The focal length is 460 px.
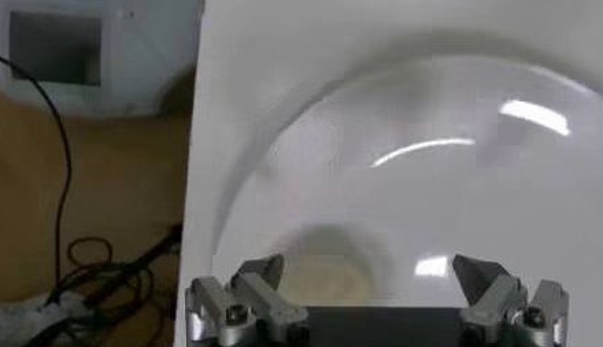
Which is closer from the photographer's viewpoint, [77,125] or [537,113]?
[537,113]

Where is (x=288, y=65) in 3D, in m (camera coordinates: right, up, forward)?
(-0.008, 0.074, 0.310)

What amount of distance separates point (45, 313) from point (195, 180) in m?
0.65

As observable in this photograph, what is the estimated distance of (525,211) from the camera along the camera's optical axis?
289 mm

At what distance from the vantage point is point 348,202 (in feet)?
0.97

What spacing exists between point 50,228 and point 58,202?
6.5 centimetres

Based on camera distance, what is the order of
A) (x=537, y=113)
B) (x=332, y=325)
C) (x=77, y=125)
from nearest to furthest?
(x=332, y=325)
(x=537, y=113)
(x=77, y=125)

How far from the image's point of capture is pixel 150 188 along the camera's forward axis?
1.12 m

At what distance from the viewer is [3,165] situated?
116.3 centimetres

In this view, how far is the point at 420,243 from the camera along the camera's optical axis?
0.30 meters

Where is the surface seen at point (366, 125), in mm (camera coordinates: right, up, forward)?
(42, 31, 288)

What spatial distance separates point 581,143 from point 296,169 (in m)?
0.18

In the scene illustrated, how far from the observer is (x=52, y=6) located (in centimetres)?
86.5

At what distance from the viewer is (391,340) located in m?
0.15

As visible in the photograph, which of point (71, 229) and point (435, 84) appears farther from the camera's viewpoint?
point (71, 229)

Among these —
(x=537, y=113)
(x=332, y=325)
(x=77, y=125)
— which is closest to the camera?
(x=332, y=325)

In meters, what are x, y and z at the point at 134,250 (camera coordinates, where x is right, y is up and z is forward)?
(-0.391, -0.181, 1.127)

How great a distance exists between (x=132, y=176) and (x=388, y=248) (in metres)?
0.94

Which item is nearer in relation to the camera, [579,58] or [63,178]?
[579,58]

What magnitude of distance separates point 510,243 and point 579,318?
70 millimetres

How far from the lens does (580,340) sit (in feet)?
0.95

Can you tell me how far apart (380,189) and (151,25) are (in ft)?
2.34

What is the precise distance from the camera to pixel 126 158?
112.1 cm
